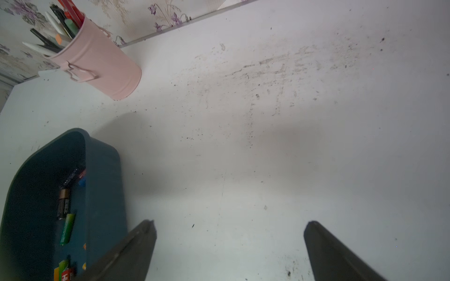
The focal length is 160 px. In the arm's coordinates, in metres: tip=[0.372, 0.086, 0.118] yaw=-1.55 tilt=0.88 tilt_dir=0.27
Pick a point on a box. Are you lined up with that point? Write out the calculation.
Box: pixel (102, 171)
Where the gripper would land if lowered straight down: (252, 219)
Gap right in the picture ≈ -0.206 m
Gap up in the picture ≈ 0.055 m
Picture right, in the arm's axes = (cos(yaw), sin(yaw)) = (cos(-1.55), sin(-1.55)) = (0.021, -1.000)
Picture up, in the arm's axes = (-sin(yaw), cos(yaw)) = (1.000, 0.021)
Move = gap right × picture right + gap up × picture up = -0.206 × (0.021, -1.000) + 0.055 × (1.000, 0.021) = (0.051, 0.207) m
Goal = tip + move = (0.372, 0.086) + (0.051, 0.207) = (0.423, 0.293) m
Length of the move = √(0.051² + 0.207²) = 0.213 m
Lined up (within 0.02 m)? 0.213 ≥ 0.02, so no
